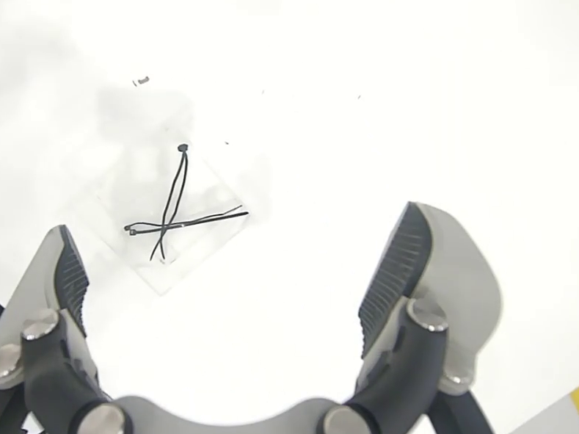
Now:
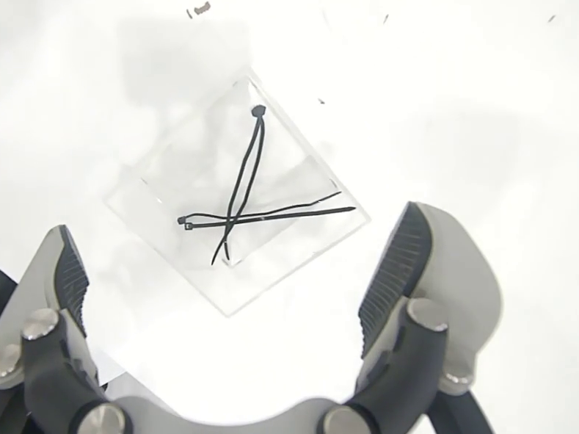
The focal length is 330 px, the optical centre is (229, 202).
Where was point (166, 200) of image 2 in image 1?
[115, 213]
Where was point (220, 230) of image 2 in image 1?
[156, 234]
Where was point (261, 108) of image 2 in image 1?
[185, 146]
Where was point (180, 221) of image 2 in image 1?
[126, 228]
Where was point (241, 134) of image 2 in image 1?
[171, 164]
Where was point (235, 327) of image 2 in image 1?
[170, 318]
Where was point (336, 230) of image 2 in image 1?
[243, 233]
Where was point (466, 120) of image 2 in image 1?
[319, 155]
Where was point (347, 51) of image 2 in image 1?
[240, 109]
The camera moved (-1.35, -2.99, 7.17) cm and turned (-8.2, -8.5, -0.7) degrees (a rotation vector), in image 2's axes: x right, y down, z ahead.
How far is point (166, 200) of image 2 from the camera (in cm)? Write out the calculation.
Match in image 1: (115, 213)
Lens distortion: small
Without the rotation = (115, 213) rotated by (8.2, 8.5, 0.7) degrees = (167, 165)
Parallax in y = 165 - 200 = -35 px
Pixels from centre = 165 - 202 = -37 px
Depth = (focal length * move down - pixels from centre * move ahead) / parallax = (330 * (-2.99) - (-37) * 7.17) / (-35) = (-986.7 - (-265.29)) / (-35) = -721.41 / (-35) = 20.6 cm
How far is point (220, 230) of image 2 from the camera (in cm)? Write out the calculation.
Match in image 1: (156, 234)
Lens distortion: small
Without the rotation = (156, 234) rotated by (8.2, 8.5, 0.7) degrees = (206, 186)
Parallax in y = 186 - 230 = -44 px
Pixels from centre = 186 - 202 = -16 px
Depth = (focal length * move down - pixels from centre * move ahead) / parallax = (330 * (-2.99) - (-16) * 7.17) / (-44) = (-986.7 - (-114.72)) / (-44) = -871.98 / (-44) = 19.8 cm
